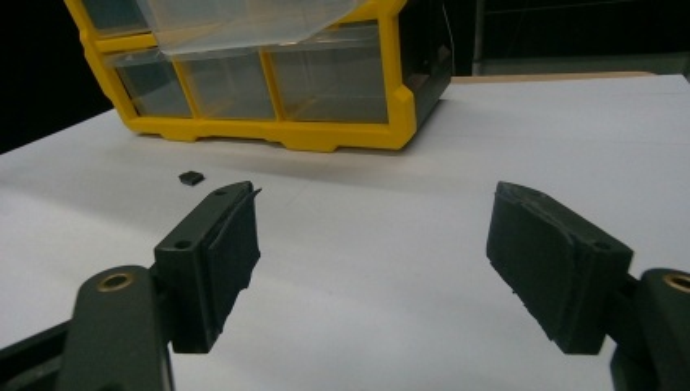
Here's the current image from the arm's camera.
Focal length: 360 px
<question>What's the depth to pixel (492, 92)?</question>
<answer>approximately 39.4 centimetres</answer>
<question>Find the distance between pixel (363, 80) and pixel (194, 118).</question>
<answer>approximately 22.2 centimetres</answer>
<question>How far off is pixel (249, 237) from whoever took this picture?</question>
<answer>approximately 9.4 centimetres</answer>
